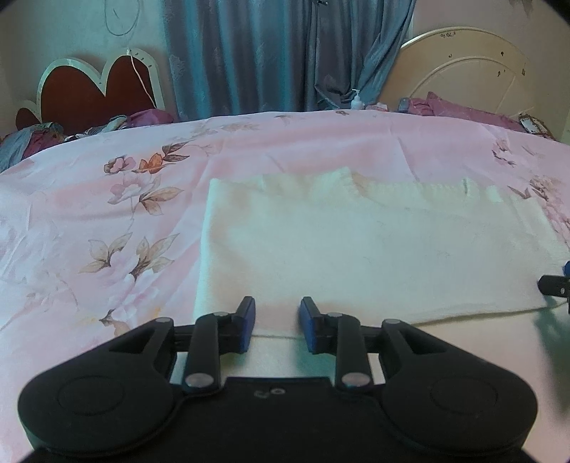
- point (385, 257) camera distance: 19 cm
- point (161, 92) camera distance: 125 cm
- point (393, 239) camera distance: 20 cm
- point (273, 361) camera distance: 14 cm
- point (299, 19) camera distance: 96 cm
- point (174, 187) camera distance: 27 cm
